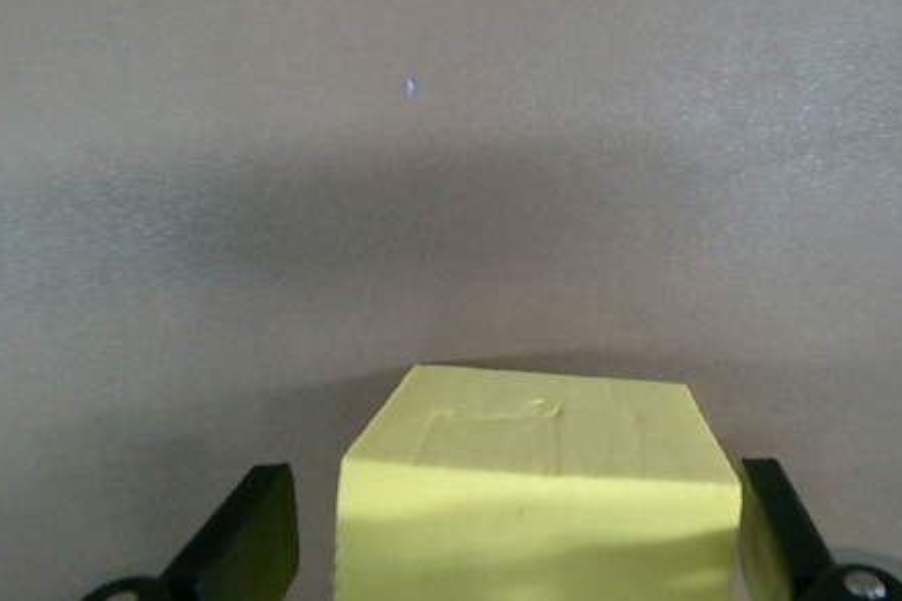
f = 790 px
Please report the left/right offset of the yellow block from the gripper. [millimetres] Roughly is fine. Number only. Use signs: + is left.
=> -6
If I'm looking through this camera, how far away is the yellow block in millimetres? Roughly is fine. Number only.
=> 118
